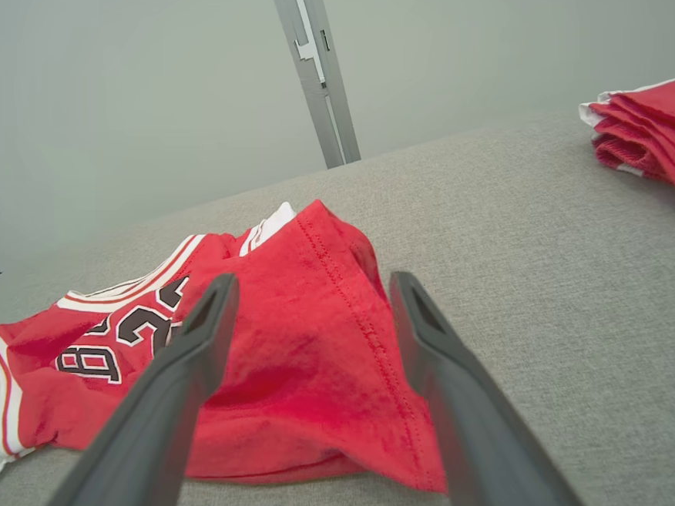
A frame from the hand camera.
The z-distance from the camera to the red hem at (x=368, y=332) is 191 mm.
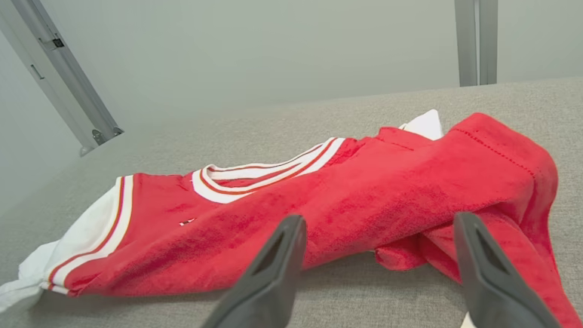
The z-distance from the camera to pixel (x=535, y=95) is 374 mm.
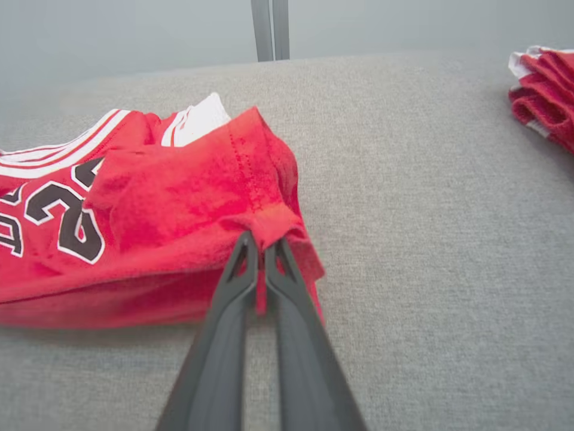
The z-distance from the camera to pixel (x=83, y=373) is 159 mm.
